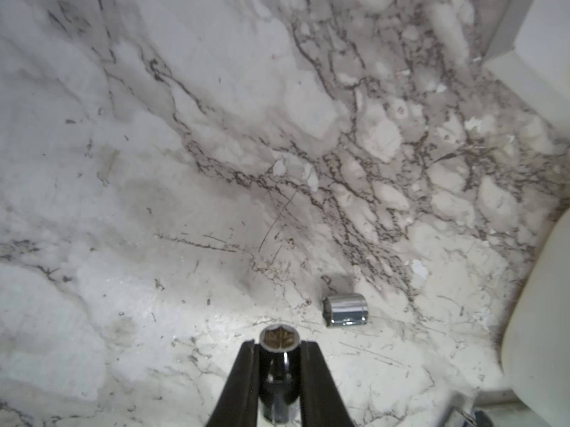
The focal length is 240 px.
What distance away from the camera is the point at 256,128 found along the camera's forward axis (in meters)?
0.123

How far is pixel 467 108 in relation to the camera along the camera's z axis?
14.6 cm

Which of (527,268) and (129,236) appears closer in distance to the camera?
(129,236)

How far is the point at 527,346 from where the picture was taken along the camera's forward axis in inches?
5.83

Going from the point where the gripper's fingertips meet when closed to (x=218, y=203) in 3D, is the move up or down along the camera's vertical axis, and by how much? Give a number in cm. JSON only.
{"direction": "up", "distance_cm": 5.7}

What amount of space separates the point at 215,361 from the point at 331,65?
162 millimetres

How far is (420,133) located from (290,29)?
0.291 feet

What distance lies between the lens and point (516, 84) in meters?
0.145

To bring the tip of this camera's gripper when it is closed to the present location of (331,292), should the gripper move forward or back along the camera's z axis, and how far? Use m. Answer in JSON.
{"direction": "forward", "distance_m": 0.045}

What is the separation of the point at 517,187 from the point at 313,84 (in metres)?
0.145

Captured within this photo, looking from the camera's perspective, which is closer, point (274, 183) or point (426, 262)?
point (274, 183)

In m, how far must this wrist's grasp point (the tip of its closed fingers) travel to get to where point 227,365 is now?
0.054

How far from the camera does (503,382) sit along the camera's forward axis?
17.5 cm

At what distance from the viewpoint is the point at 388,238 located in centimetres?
14.4

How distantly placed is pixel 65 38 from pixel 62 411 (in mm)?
168

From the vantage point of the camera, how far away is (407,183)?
5.61 inches

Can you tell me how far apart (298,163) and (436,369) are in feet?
0.513

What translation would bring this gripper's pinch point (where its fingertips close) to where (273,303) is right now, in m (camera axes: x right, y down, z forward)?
(-0.003, -0.005, 0.039)

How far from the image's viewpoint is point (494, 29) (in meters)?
0.144

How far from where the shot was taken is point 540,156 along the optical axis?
160 millimetres

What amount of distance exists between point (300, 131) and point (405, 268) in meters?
0.098

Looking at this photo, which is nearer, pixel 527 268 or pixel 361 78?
pixel 361 78

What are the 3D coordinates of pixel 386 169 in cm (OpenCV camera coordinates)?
(5.7, -2.3, 13.9)

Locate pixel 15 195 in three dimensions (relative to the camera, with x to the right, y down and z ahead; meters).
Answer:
(-0.122, -0.008, 0.104)

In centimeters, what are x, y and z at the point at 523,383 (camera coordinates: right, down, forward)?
(14.5, 9.7, 15.0)
